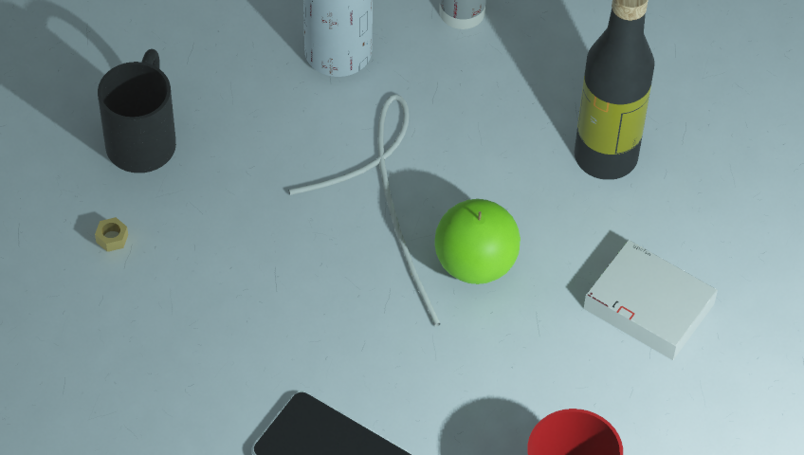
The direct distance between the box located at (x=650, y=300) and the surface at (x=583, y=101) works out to 0.19m.
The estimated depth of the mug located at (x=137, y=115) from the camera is 2.20m.
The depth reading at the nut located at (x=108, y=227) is 2.12m.
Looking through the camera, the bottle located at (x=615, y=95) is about 2.07m away.
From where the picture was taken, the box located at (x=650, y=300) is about 2.07m away.
